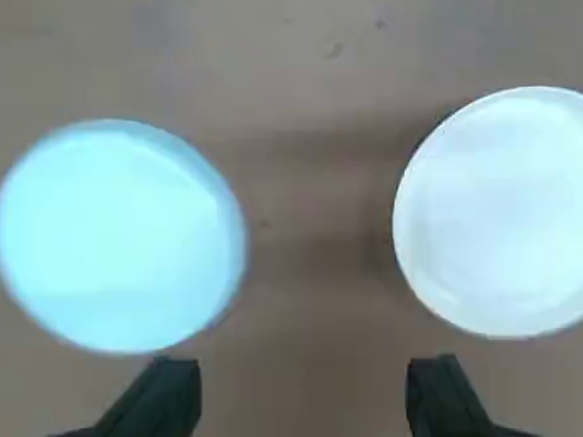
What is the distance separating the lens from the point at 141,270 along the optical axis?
0.35 meters

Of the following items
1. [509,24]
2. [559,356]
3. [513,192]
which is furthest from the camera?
[559,356]

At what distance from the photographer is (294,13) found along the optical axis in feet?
1.06

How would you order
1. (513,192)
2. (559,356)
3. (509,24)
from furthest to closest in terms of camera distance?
(559,356), (513,192), (509,24)

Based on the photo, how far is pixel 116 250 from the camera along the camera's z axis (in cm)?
35.1

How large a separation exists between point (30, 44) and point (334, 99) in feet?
0.69

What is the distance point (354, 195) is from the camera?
357 millimetres

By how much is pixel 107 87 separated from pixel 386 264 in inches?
9.39

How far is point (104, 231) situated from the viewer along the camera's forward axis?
1.140 ft

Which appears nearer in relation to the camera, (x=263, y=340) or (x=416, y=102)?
(x=416, y=102)

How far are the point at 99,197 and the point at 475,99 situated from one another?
0.875 feet

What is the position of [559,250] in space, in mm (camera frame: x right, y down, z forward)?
(201, 24, 346)

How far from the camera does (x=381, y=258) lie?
14.57 inches

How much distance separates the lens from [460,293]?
0.36 meters

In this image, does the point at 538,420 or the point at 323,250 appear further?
the point at 538,420

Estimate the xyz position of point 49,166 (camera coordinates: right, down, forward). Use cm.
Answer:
(-16.2, -3.5, 34.2)

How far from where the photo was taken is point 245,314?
39.3 cm

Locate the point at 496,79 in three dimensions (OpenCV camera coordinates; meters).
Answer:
(0.142, -0.097, 0.323)

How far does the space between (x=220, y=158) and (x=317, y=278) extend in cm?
11.6

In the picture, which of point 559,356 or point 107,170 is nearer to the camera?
point 107,170

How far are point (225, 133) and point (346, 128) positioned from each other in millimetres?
86

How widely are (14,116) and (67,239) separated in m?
0.10

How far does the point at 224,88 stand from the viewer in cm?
34.2
